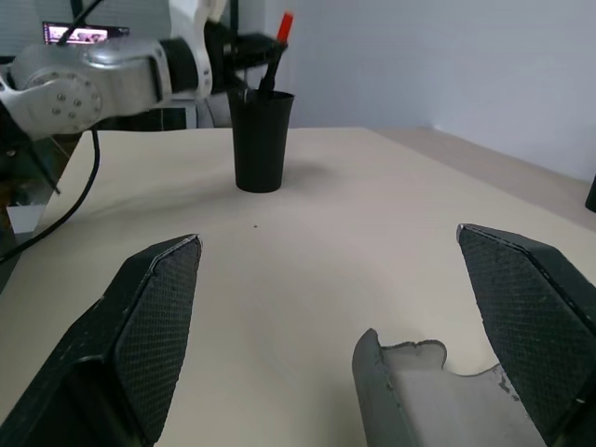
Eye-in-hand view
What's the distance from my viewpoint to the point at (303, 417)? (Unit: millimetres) Roughly 197 millimetres.
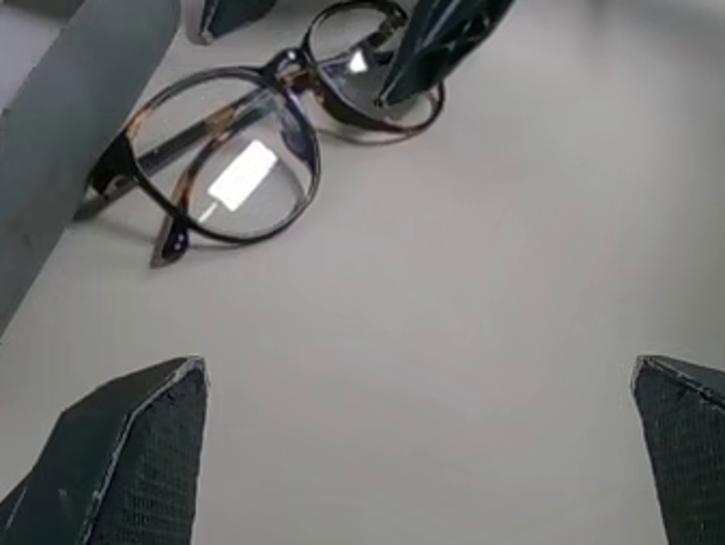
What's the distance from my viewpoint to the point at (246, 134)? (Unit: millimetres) Roughly 256 millimetres.
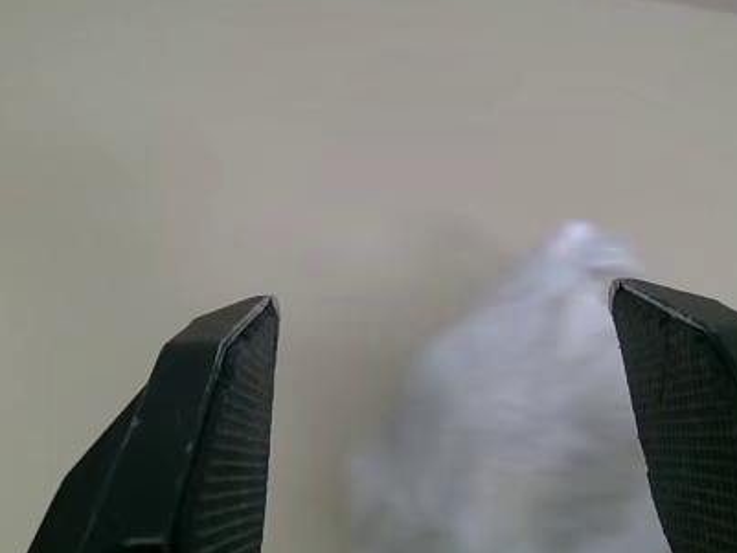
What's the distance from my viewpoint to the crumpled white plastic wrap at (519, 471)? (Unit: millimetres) Roughly 139 millimetres.
